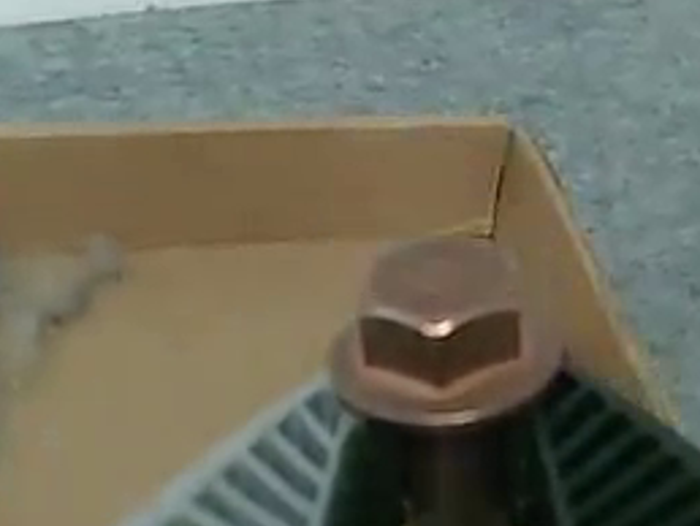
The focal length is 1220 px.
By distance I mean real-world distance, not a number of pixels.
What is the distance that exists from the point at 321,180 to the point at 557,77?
0.14 metres

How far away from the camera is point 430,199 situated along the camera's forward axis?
1.267 ft

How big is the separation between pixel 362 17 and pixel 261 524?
423 millimetres

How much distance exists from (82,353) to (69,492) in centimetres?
4.6

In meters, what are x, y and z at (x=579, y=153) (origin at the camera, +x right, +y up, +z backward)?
(0.083, 0.040, -0.437)

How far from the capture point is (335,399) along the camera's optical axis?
118mm

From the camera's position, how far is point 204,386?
34.5 cm

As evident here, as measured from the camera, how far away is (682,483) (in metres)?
0.10

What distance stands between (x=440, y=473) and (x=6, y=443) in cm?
23.3

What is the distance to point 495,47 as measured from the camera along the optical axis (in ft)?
1.60

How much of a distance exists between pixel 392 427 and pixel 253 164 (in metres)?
0.26

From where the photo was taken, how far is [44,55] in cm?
47.1

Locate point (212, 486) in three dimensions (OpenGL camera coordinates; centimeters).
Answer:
(-1.1, -1.8, -10.7)

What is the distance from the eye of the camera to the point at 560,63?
480mm

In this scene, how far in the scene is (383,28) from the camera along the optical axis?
0.50 meters

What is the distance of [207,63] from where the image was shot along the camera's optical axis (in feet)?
1.57

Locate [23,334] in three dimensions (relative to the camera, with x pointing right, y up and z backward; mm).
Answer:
(-87, -19, -352)
